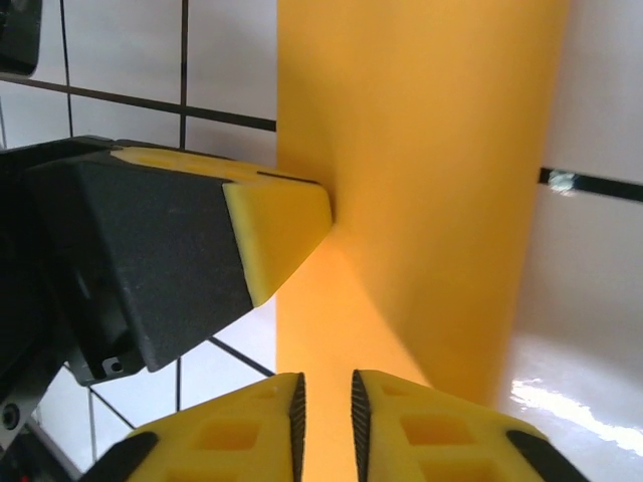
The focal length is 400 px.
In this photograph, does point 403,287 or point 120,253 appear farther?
point 403,287

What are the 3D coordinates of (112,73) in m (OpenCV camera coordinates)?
(-0.101, -0.083, 0.190)

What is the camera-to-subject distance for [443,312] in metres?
0.117

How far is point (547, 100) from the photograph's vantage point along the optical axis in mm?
92

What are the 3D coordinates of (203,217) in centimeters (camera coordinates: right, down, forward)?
(-2.9, -0.7, 9.7)

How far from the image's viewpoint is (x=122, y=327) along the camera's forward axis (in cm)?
10.7

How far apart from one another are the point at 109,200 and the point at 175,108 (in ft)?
0.306

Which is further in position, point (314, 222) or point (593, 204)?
point (314, 222)

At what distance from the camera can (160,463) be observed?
0.056 meters

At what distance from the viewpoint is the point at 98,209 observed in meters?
0.089

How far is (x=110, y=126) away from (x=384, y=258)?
16.1cm

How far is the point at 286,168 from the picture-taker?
0.140 metres

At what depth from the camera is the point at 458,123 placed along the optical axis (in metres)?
0.104

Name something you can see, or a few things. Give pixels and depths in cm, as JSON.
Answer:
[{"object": "paper", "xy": [422, 171], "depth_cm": 11.3}]

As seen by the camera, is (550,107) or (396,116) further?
(396,116)

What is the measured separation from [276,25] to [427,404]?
0.122m

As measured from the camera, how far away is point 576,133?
9.0 centimetres

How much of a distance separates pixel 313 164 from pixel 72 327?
8.5 cm
